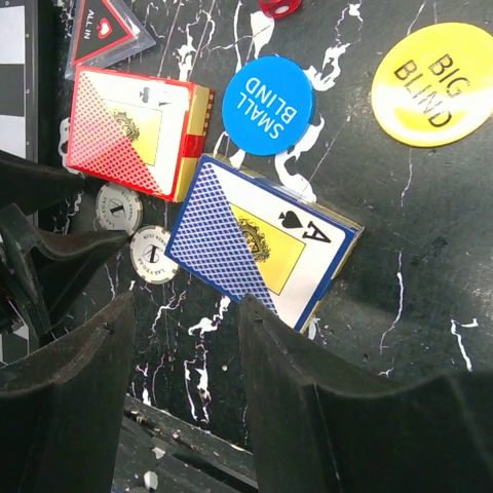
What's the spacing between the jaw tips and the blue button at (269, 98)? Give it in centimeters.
About 12.4 centimeters from the blue button at (269, 98).

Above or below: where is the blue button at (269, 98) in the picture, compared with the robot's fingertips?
In the picture, the blue button at (269, 98) is above the robot's fingertips.

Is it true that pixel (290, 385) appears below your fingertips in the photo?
Yes.

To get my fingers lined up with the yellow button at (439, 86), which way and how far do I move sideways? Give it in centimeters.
It comes to 10.8 centimeters right.

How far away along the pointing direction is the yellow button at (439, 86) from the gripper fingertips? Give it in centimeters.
Still 8.2 centimeters.

